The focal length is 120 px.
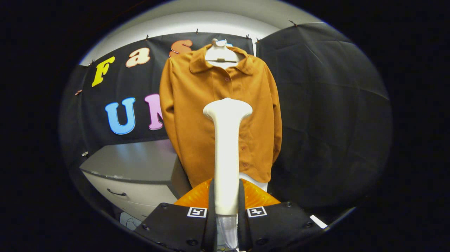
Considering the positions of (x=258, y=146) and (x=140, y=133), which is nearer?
(x=258, y=146)

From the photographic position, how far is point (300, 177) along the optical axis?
652 mm

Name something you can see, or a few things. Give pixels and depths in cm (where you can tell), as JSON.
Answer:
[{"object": "hanger", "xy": [220, 52]}, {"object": "white garment steamer", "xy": [226, 146], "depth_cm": 13.8}]

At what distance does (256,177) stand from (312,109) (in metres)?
0.581

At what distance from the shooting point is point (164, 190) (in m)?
0.231

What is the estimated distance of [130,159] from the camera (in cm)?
30.9

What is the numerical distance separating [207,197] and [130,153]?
0.466m

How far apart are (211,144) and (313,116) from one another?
0.645 metres

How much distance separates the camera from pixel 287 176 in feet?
2.524

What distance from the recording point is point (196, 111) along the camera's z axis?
34.8 cm

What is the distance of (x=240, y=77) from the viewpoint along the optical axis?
1.202 feet

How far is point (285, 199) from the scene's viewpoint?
73.9 centimetres

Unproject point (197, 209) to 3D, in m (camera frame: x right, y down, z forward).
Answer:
(-0.022, 0.067, 0.063)

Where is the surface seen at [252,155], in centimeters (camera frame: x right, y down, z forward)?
(9.7, 11.0, 42.5)

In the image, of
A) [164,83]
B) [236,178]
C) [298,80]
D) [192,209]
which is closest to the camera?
[192,209]

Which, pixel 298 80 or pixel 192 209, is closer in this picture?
pixel 192 209

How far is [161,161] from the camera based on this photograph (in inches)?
12.47

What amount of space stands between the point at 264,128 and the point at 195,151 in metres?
0.265
